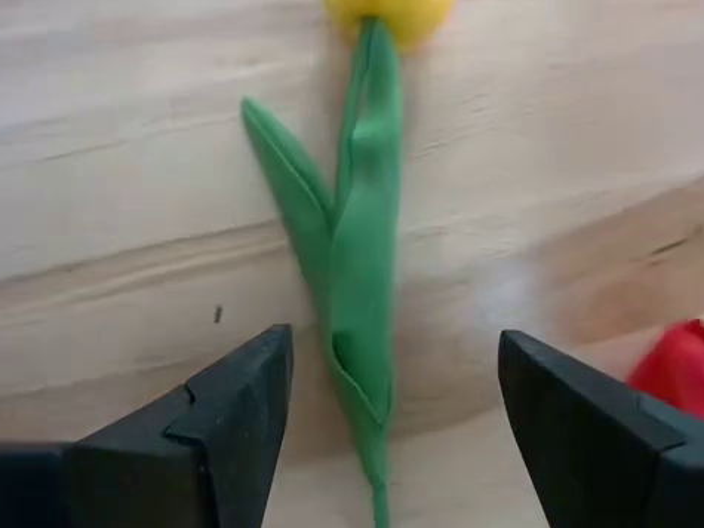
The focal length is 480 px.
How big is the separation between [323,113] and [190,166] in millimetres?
39

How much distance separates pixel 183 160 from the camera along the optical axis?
0.130 m

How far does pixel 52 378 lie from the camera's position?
0.406ft

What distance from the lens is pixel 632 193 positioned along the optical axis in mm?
145

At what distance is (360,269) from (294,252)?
21 mm

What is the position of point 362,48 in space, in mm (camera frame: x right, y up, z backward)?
(3, 59, -133)

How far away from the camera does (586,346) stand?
5.56 inches

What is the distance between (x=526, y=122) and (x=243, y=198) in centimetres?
8.6

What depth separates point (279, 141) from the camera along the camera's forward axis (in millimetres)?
133

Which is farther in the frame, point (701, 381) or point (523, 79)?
point (523, 79)

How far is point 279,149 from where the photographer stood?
0.436ft

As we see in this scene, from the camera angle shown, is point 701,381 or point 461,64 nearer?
point 701,381

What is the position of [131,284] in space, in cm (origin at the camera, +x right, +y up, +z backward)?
(-5.8, -0.5, -12.7)

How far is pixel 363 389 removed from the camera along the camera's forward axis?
12.3 cm

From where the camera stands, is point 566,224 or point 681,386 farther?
point 566,224

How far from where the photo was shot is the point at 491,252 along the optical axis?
139 millimetres

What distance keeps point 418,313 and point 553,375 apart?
0.186 ft

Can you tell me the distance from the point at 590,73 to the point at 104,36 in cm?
14.0

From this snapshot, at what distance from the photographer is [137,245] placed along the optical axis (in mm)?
128

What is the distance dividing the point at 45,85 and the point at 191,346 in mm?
79

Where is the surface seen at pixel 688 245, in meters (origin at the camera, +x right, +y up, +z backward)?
(0.105, 0.006, -0.146)
